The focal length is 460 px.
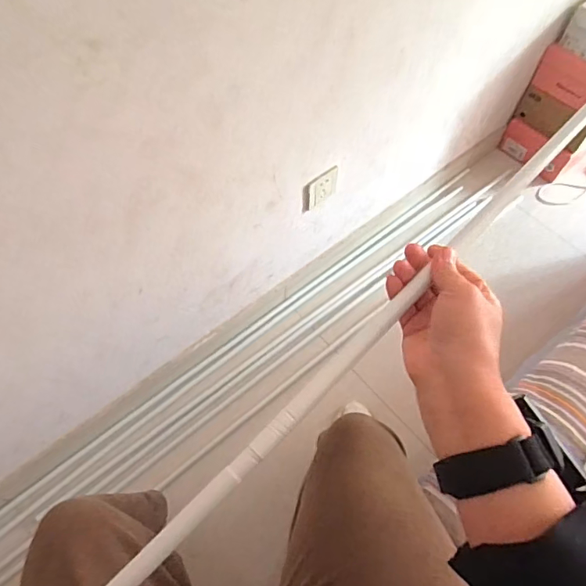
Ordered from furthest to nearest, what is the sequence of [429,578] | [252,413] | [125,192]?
1. [252,413]
2. [125,192]
3. [429,578]

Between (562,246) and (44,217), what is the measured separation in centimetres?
140.5

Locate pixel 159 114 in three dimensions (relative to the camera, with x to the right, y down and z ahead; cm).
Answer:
(-17.6, -23.5, 61.4)

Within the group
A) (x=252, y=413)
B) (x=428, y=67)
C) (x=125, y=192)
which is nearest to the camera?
(x=125, y=192)

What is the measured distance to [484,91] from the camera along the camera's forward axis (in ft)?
4.25

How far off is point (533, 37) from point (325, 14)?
89.3cm

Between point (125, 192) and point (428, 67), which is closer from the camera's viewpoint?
point (125, 192)

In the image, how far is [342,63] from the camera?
2.609 feet

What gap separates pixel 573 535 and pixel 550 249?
1314 mm

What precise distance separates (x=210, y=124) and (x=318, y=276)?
0.71 meters

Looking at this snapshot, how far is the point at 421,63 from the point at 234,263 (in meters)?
0.57

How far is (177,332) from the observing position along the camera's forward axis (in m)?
1.03

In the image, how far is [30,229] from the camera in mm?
602

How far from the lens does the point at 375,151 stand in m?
1.09

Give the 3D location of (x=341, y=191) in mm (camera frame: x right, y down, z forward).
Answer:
(114, -240, 1099)

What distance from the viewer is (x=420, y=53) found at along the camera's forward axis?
935 millimetres

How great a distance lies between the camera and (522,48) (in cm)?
127.3

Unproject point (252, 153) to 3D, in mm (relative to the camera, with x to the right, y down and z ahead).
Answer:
(-70, -238, 797)

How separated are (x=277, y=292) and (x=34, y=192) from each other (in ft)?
2.39

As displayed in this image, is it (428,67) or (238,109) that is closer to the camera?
(238,109)

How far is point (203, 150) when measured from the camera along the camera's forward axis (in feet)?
2.34

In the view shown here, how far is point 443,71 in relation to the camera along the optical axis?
3.400 feet

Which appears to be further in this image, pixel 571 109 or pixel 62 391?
pixel 571 109
